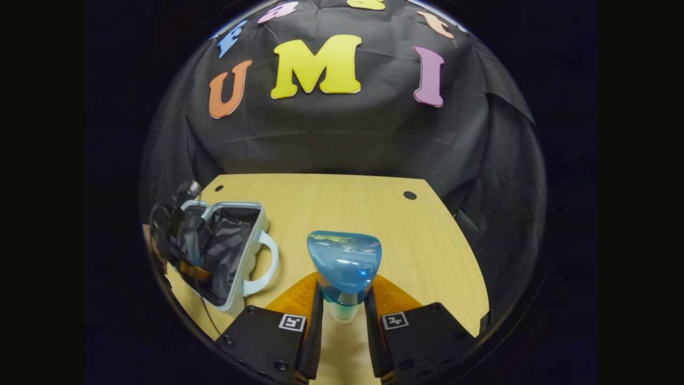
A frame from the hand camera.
Say the depth of the blue-capped bottle near column 343, row 264. Answer in meters. Round it. Format: JSON

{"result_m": 0.08}

Does the camera see the spot at column 437, row 291 from a shorter distance than the spot at column 390, row 217? Format: JSON

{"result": true}

Order the spot at column 428, row 148 and the spot at column 357, row 93 by distance to the camera: which is closest? Format: JSON

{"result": "spot at column 357, row 93"}

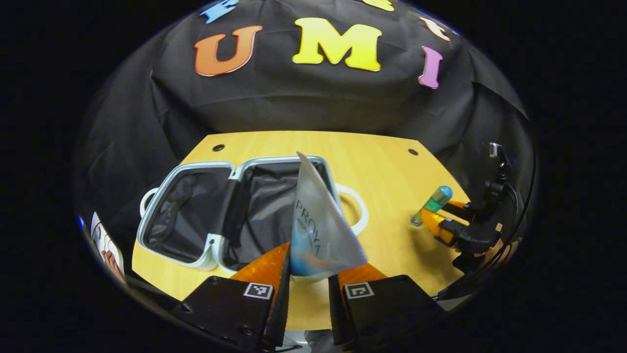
Say the depth of the spot at column 260, row 95. Answer in meters. Round it. Format: JSON

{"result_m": 0.50}

Does the camera see the spot at column 326, row 262 from a shorter distance than the spot at column 417, row 253? Format: JSON

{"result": true}

Order the open suitcase near column 196, row 215 and the spot at column 253, row 284 by distance to the camera: which is closest? Format: JSON

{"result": "spot at column 253, row 284"}

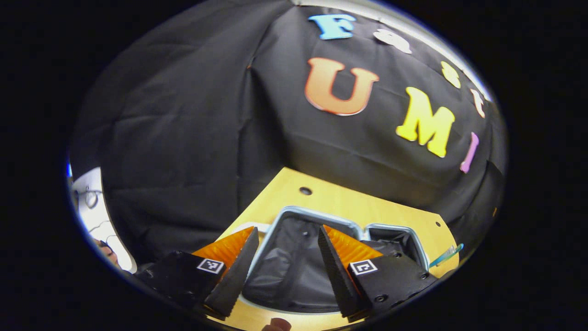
Say the depth of the spot at column 264, row 93. Answer in meters. Round it. Format: JSON

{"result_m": 0.56}

Order the spot at column 362, row 215 and the spot at column 249, row 91 by distance to the camera: which is closest? Format: JSON

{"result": "spot at column 362, row 215"}

